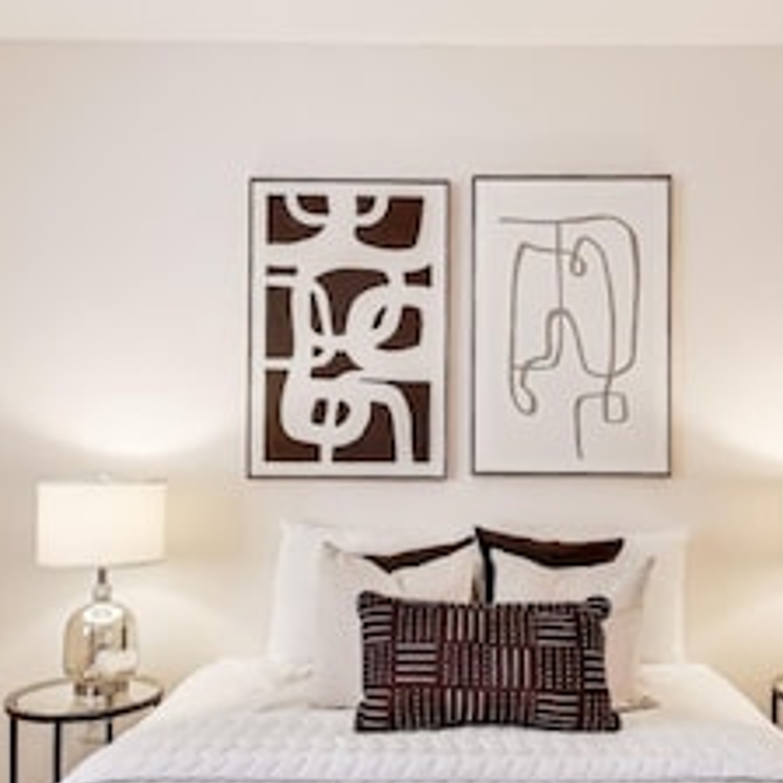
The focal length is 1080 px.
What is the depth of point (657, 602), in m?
3.078
